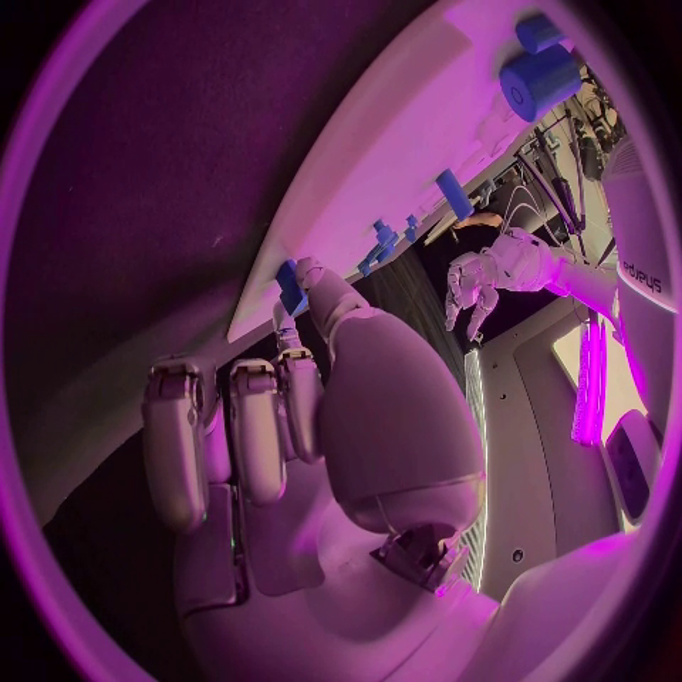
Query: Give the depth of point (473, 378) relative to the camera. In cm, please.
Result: 212.1
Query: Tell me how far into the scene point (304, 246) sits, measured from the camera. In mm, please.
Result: 125
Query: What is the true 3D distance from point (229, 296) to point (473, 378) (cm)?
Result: 279.0
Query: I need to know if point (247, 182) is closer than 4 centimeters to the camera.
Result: No
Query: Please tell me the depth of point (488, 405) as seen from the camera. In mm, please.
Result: 1765
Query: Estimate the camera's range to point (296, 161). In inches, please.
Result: 2.7
